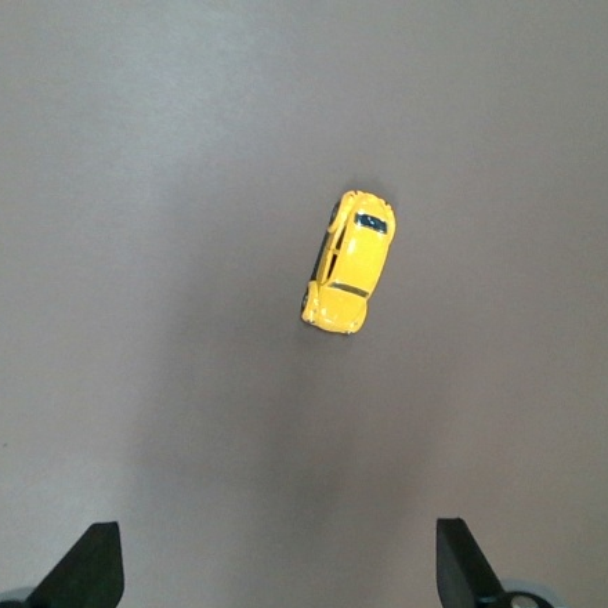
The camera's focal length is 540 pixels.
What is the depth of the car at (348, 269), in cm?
40.2
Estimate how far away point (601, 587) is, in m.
0.551
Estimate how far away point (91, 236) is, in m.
0.378
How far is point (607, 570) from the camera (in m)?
0.546
